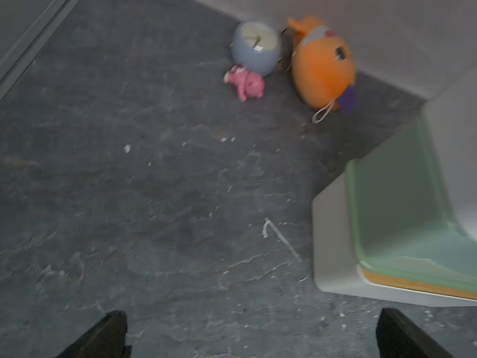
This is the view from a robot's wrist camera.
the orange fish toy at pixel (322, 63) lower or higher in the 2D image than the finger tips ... higher
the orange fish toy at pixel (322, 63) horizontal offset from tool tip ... right by 10 centimeters
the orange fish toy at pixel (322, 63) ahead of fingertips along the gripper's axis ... 36 centimeters
